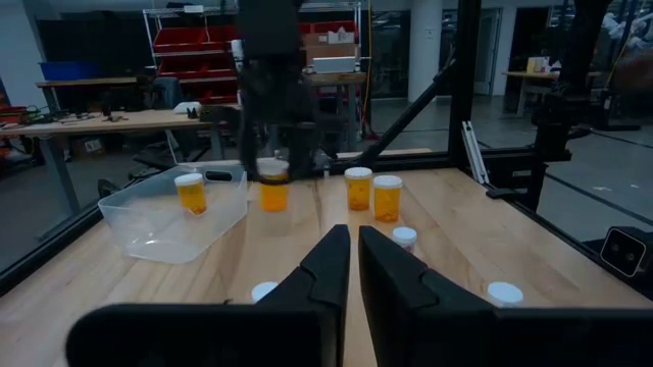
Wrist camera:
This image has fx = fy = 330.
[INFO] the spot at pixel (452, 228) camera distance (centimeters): 50.4
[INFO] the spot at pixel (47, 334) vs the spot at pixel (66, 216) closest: spot at pixel (47, 334)
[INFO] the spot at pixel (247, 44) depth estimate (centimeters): 32.6
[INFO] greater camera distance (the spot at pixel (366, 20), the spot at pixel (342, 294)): spot at pixel (366, 20)
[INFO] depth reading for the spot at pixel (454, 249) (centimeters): 45.2
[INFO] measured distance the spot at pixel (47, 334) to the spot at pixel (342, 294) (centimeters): 40.7
